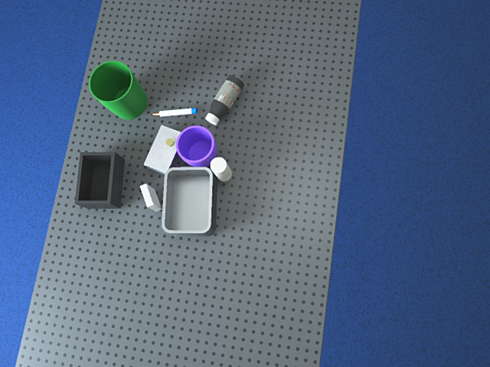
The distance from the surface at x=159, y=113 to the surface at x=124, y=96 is 5 inches.
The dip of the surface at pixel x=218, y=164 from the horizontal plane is 0 degrees.
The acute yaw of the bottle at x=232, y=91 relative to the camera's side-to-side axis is 59 degrees.
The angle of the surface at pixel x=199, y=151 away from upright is 90 degrees.
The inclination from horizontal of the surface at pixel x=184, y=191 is 0 degrees.
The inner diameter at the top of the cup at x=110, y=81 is 4 inches.
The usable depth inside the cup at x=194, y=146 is 3 inches.
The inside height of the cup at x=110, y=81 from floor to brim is 5 inches.
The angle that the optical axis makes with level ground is 75 degrees.
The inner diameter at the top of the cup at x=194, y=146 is 3 inches.
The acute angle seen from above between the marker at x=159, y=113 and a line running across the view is 3 degrees.
